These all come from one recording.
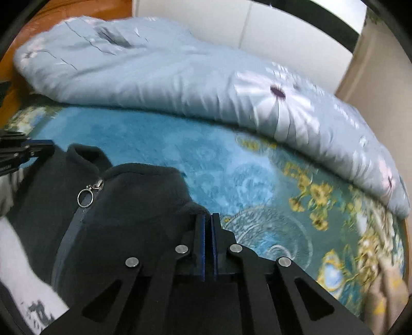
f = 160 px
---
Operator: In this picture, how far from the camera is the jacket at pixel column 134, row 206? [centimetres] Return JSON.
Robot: {"result_cm": 14.8}
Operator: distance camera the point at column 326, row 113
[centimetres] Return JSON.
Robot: {"result_cm": 28.3}
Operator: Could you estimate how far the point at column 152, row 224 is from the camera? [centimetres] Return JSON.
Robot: {"result_cm": 14.2}
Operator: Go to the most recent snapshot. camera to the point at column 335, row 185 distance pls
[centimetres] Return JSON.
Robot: {"result_cm": 25.1}
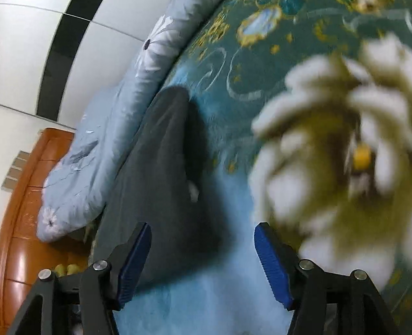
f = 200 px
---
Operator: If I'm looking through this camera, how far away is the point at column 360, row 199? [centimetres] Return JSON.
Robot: {"result_cm": 7.5}
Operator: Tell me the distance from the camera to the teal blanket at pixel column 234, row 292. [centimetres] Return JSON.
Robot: {"result_cm": 12.1}
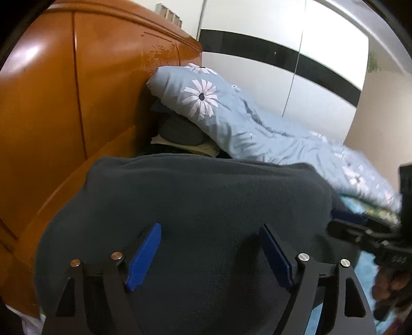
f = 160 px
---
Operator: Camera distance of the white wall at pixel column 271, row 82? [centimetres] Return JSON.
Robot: {"result_cm": 138.3}
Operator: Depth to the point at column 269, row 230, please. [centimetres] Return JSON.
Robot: {"result_cm": 9.5}
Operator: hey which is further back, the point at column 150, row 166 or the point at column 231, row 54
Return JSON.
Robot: {"result": "point at column 231, row 54"}
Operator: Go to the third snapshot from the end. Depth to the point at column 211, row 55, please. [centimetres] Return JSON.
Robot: {"result_cm": 39.7}
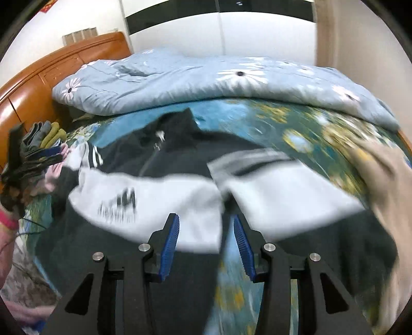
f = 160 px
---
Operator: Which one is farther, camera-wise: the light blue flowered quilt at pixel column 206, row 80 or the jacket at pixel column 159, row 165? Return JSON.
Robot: {"result": "light blue flowered quilt"}
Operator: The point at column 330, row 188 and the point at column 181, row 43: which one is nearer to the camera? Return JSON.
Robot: {"result": "point at column 330, row 188"}
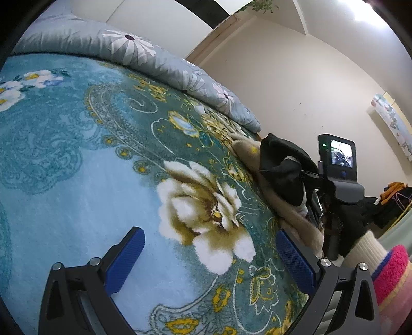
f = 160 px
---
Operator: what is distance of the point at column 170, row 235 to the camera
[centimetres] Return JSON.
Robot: {"result_cm": 13.4}
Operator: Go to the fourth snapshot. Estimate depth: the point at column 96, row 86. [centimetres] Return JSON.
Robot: {"result_cm": 58.3}
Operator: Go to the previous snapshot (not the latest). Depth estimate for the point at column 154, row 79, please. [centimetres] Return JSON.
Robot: {"result_cm": 66.0}
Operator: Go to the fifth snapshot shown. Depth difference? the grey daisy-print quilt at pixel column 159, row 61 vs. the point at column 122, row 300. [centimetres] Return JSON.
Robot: {"result_cm": 27.6}
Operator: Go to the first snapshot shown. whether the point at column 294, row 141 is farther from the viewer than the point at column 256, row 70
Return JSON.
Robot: {"result": false}
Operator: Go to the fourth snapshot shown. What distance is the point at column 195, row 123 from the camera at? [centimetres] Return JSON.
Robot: {"result_cm": 35.1}
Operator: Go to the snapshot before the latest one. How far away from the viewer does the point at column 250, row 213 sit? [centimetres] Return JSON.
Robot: {"result_cm": 20.5}
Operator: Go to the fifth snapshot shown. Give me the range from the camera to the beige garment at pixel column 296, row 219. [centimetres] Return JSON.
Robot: {"result_cm": 29.1}
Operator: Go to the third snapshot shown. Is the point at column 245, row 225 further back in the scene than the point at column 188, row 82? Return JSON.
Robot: {"result": false}
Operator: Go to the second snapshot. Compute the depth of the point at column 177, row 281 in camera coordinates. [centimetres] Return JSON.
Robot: {"result_cm": 18.2}
